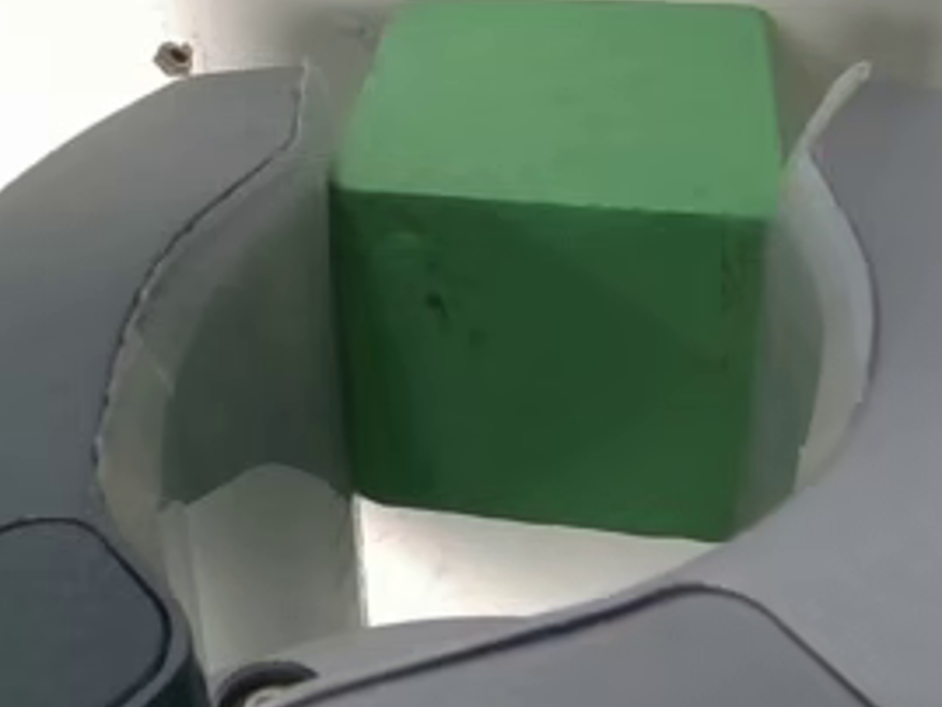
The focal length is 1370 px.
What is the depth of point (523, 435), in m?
0.125
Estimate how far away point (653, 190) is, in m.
0.114
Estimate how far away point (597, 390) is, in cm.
12.1
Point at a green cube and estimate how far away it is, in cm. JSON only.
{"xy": [558, 169], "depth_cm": 11.7}
